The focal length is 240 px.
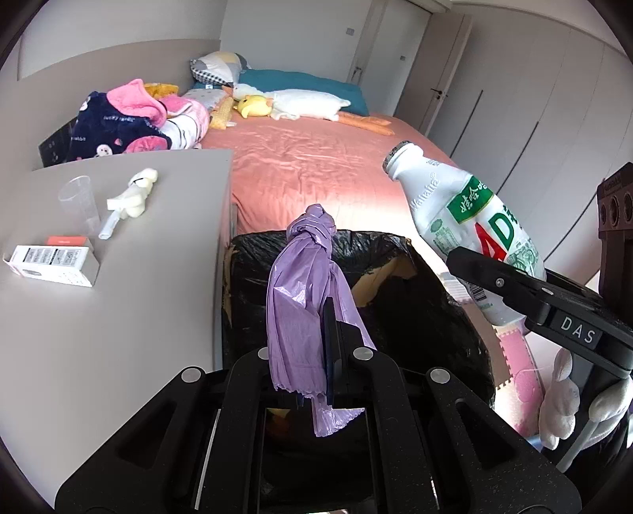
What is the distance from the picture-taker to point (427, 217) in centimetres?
15.8

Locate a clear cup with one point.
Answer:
(79, 202)

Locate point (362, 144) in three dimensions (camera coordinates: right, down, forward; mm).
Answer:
(244, -597, 1252)

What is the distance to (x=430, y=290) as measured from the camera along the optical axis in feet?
1.23

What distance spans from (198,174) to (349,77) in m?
3.06

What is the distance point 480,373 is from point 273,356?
14.01 inches

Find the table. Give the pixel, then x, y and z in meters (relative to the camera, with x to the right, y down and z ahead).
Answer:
(119,316), at (-0.161, 0.052, 0.143)

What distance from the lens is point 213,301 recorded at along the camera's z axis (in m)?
0.18

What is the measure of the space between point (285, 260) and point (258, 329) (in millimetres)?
359

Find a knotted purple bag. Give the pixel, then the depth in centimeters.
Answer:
[305,297], 10.2 centimeters

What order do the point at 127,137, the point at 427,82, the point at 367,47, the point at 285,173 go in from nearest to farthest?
the point at 127,137, the point at 285,173, the point at 427,82, the point at 367,47

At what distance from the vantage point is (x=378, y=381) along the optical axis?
0.07 m

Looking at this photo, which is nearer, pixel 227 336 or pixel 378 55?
pixel 227 336

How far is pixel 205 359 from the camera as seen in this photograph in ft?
0.49

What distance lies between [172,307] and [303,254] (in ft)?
0.41

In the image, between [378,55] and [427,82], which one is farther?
[378,55]

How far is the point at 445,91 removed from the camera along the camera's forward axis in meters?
1.92

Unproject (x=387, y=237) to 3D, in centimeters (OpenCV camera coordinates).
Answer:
(12.0, -2.5, 41.5)

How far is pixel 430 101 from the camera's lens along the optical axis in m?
2.17

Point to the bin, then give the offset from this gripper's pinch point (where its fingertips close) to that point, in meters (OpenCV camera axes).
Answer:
(396,257), offset (0.146, -0.024, 0.311)

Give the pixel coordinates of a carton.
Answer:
[52, 265]

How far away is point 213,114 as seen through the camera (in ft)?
3.38

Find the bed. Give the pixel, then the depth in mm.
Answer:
(317, 166), 966 mm
